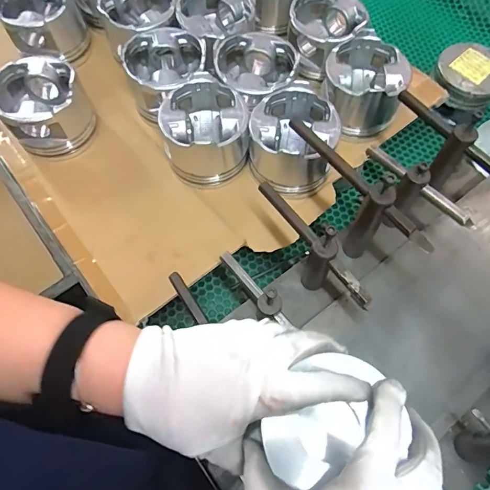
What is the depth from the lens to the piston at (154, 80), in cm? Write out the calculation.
Opposite edges: (201, 40), (138, 112)
Actual span parallel to the image plane ≈ 12.5 cm
Apparent span = √((201 − 138)² + (112 − 40)²) = 96 px
Focal length ≈ 400 px
Distance from the camera = focal length × actual span ÷ apparent span = 400 × 12.5 ÷ 96 = 52.1 cm
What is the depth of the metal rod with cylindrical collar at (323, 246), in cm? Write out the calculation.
Opposite edges: (261, 183), (366, 309)
Actual span parallel to the image plane ≈ 15.9 cm
Apparent span = √((366 − 261)² + (309 − 183)²) = 164 px
Distance from the camera = focal length × actual span ÷ apparent span = 400 × 15.9 ÷ 164 = 38.8 cm
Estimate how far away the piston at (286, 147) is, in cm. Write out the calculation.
Opposite edges: (293, 83), (293, 196)
Actual span parallel to the image plane ≈ 13.3 cm
Apparent span = 196 − 83 = 113 px
Distance from the camera = focal length × actual span ÷ apparent span = 400 × 13.3 ÷ 113 = 47.1 cm
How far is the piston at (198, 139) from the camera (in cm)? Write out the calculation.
Opposite edges: (203, 78), (203, 187)
Actual span parallel to the image plane ≈ 13.1 cm
Apparent span = 187 − 78 = 109 px
Distance from the camera = focal length × actual span ÷ apparent span = 400 × 13.1 ÷ 109 = 48.1 cm
